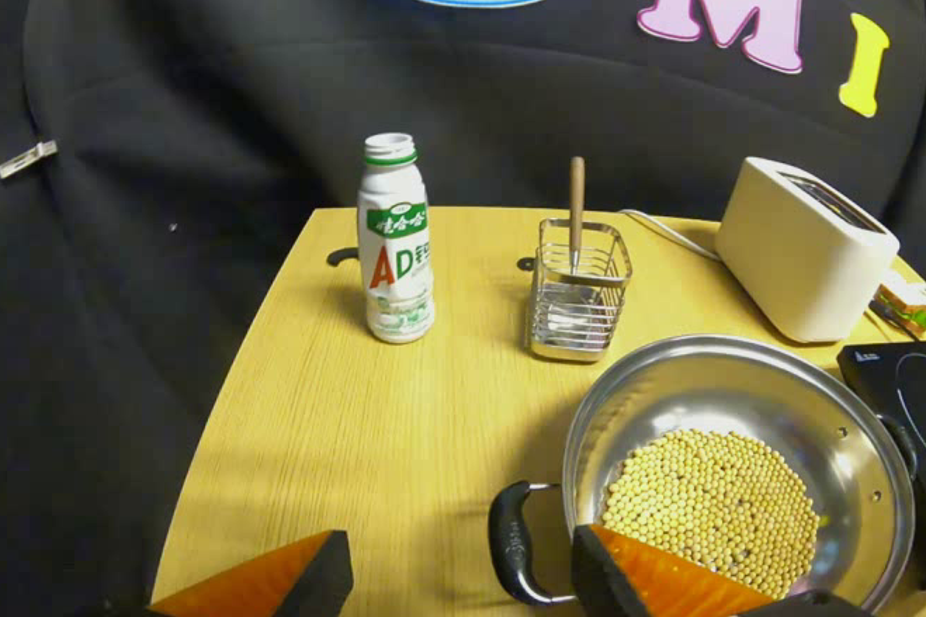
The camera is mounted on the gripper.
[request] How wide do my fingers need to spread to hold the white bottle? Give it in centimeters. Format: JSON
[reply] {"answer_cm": 5.2}
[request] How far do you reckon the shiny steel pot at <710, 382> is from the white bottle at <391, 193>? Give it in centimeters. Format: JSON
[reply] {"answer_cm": 29.0}
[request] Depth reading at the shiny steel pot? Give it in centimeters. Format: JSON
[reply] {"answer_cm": 31.8}
